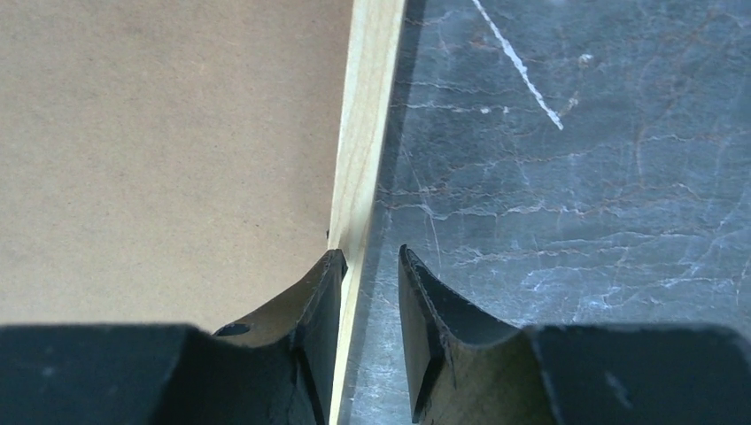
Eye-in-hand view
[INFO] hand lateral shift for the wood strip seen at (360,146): left by 0.3 cm
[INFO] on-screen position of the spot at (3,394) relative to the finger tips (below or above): below
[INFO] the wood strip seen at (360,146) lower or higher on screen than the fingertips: higher
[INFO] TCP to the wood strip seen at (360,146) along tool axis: 3.2 cm
